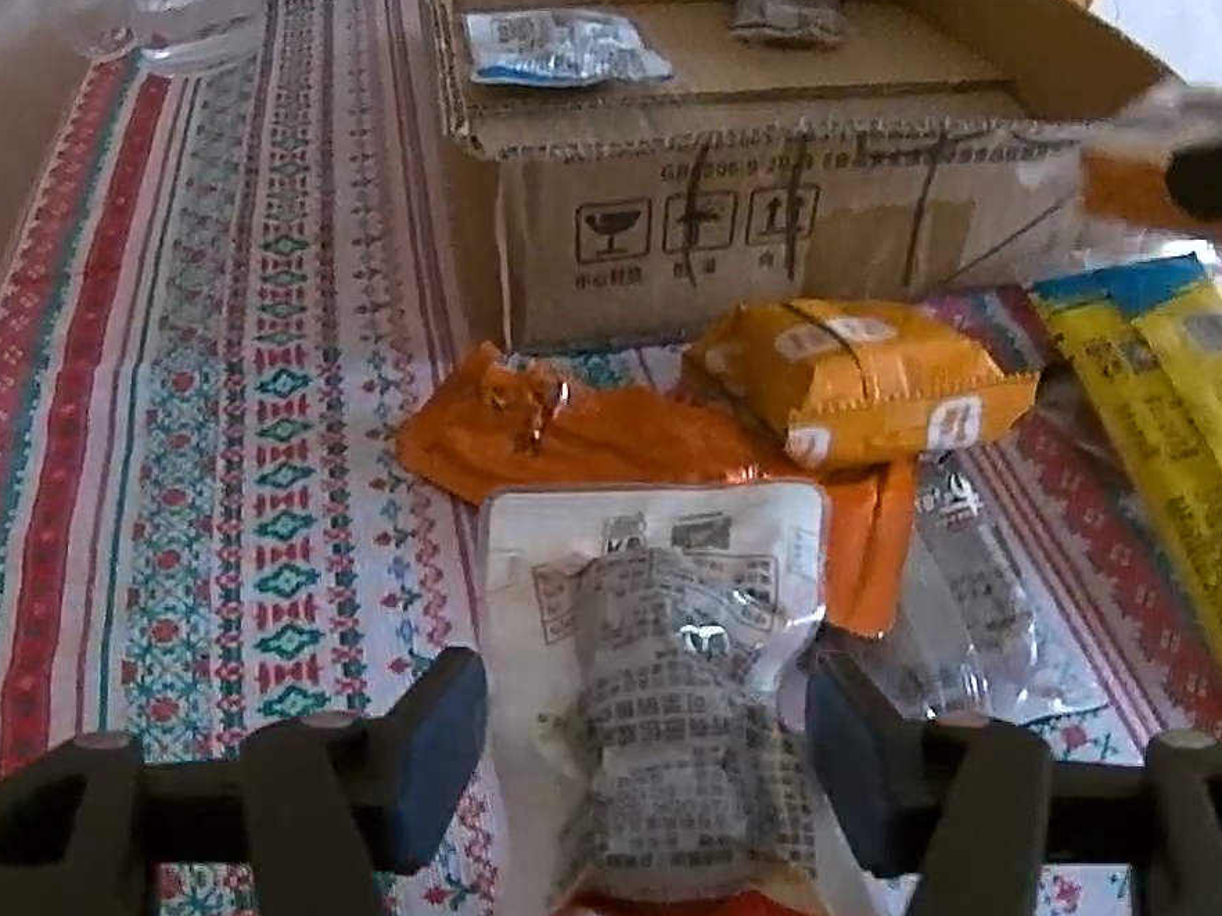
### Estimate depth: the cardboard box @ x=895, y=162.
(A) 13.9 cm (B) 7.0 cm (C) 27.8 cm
(C) 27.8 cm

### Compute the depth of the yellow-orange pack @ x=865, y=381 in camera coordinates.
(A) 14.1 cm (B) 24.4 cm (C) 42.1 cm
(B) 24.4 cm

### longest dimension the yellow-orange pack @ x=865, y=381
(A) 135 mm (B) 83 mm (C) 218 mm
(B) 83 mm

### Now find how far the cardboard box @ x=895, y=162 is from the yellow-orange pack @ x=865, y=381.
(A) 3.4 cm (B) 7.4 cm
(B) 7.4 cm

